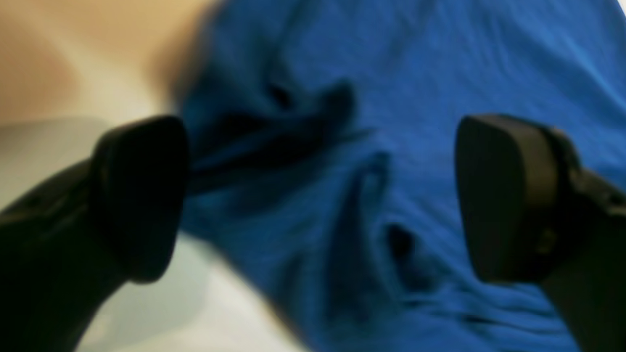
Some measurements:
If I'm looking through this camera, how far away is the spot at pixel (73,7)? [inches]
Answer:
5.4 in
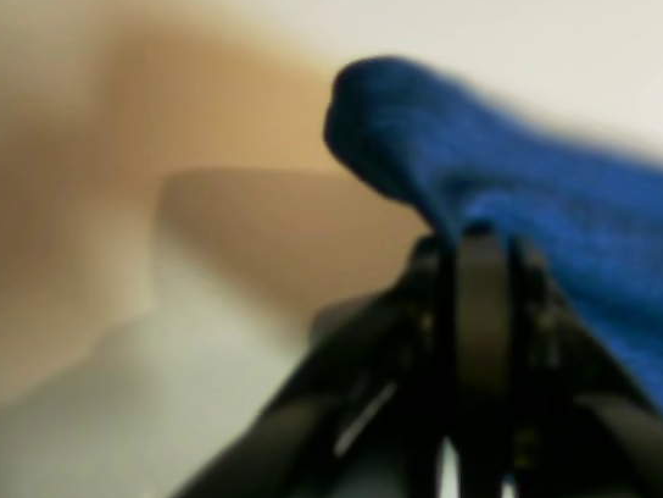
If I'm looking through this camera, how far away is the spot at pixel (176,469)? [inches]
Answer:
7.5 in
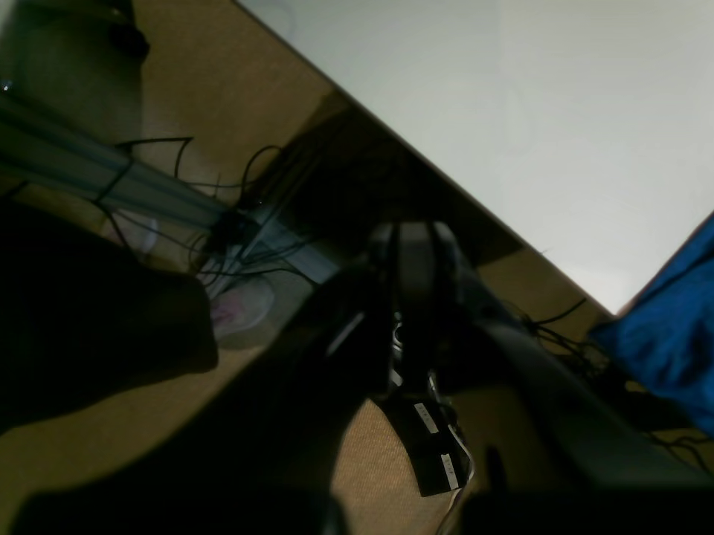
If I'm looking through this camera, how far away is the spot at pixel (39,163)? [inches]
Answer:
15.7 in
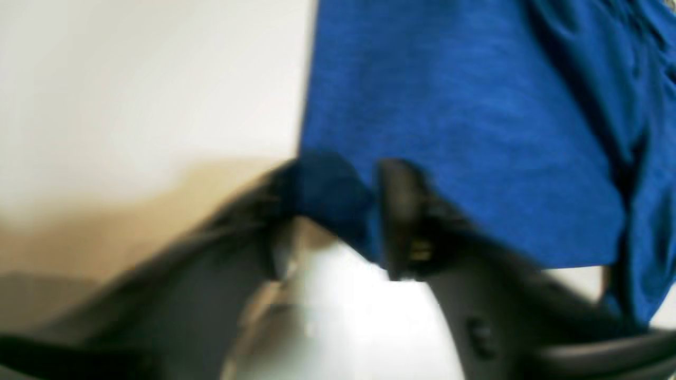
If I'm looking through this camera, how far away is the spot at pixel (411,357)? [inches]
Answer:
4.6 in
